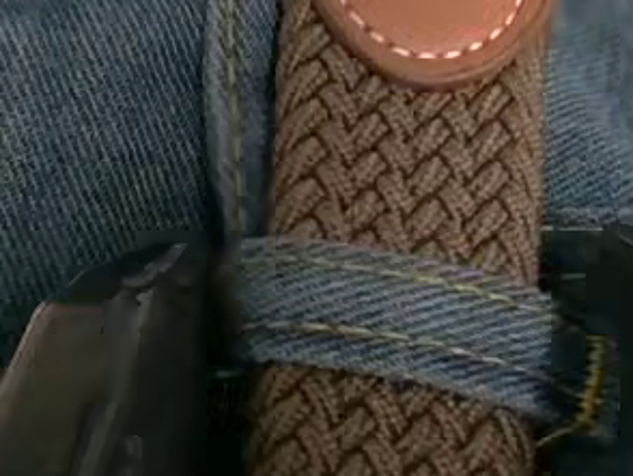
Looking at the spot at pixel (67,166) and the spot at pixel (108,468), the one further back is the spot at pixel (67,166).
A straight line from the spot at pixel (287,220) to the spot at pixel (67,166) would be 26 mm long.
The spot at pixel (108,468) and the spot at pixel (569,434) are 48 mm apart.
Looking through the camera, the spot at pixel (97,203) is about 93 mm away.
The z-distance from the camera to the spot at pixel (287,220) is 88 mm.
